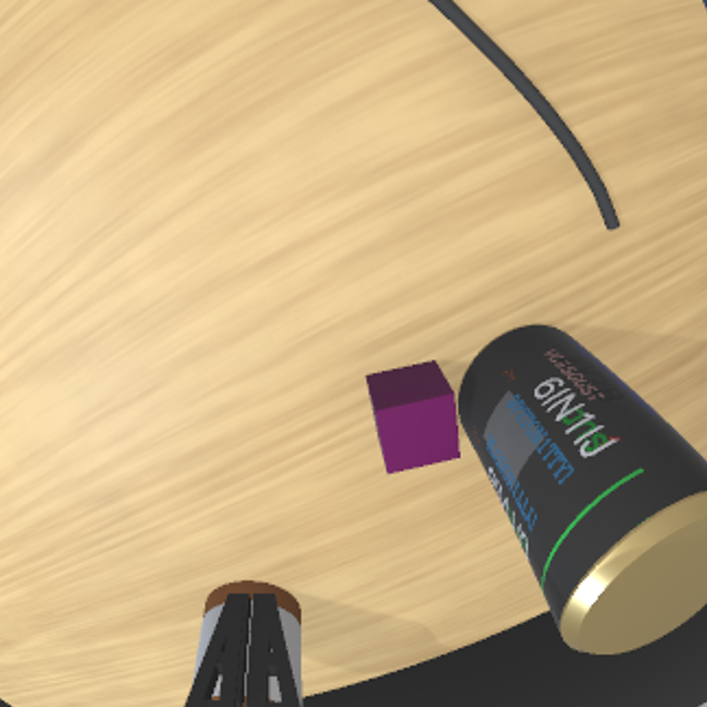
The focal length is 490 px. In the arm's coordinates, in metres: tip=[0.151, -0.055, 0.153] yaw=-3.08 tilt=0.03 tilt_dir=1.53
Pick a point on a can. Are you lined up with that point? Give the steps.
Can: pixel (598, 492)
Where the gripper would land: (271, 391)
Error right in the image ≈ 0.089 m
Error up in the image ≈ 0.022 m, ignoring height (the point only appears below the landing spot because of the viewpoint)
Image right, in the arm's axes = (cos(yaw), sin(yaw)) = (cos(-3.08), sin(-3.08)) = (-0.998, -0.062)
Image up, in the arm's axes = (-sin(yaw), cos(yaw)) = (0.062, -0.998)
Move = error right × image right + error up × image up = 0.089 × (-0.998, -0.062) + 0.022 × (0.062, -0.998) = (-0.087, -0.027) m
Target = tip + move = (0.151, -0.055) + (-0.087, -0.027) = (0.064, -0.082) m
Distance to move = √((-0.087)² + (-0.027)²) = 0.091 m
Lined up (within 0.02 m)? 0.091 ≥ 0.02, so no
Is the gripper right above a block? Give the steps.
Block: pixel (413, 415)
Where the gripper would land: (271, 391)
Error right in the image ≈ 0.054 m
Error up in the image ≈ 0.005 m, ignoring height (the point only appears below the landing spot because of the viewpoint)
Image right, in the arm's axes = (cos(yaw), sin(yaw)) = (cos(-3.08), sin(-3.08)) = (-0.998, -0.062)
Image up, in the arm's axes = (-sin(yaw), cos(yaw)) = (0.062, -0.998)
Move = error right × image right + error up × image up = 0.054 × (-0.998, -0.062) + 0.005 × (0.062, -0.998) = (-0.054, -0.008) m
Target = tip + move = (0.151, -0.055) + (-0.054, -0.008) = (0.097, -0.063) m
Distance to move = √((-0.054)² + (-0.008)²) = 0.055 m
Lined up (within 0.02 m)? 0.055 ≥ 0.02, so no
